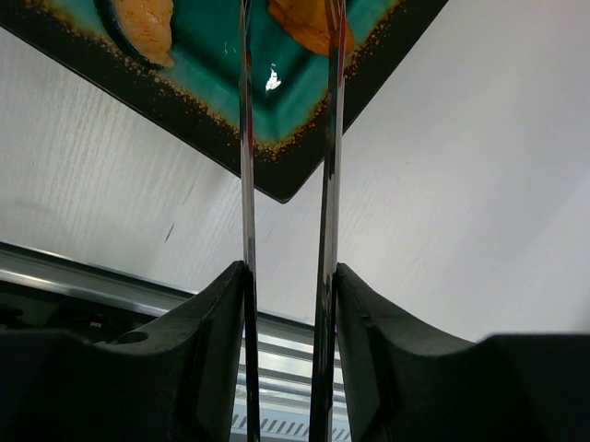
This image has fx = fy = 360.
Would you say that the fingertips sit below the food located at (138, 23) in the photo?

yes

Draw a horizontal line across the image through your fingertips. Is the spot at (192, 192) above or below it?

above

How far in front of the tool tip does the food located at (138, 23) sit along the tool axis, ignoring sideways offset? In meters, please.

0.11 m

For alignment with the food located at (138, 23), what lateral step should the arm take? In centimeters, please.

8 cm left

